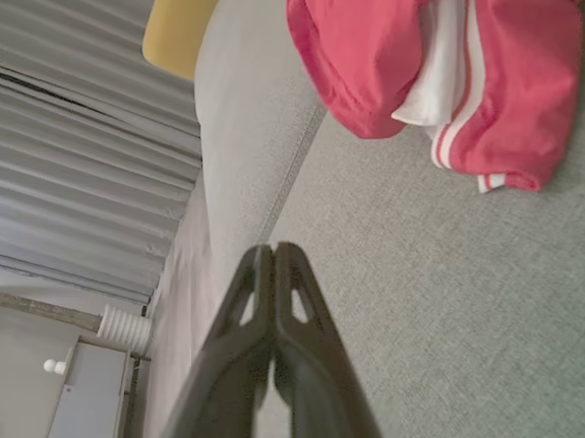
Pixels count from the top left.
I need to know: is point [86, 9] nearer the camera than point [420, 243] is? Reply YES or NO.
NO
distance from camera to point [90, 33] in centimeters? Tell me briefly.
330.5 centimetres or so.
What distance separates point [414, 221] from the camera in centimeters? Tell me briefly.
I'd estimate 23.2 centimetres.
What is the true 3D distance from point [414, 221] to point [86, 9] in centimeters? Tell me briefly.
Approximately 360.8 centimetres.
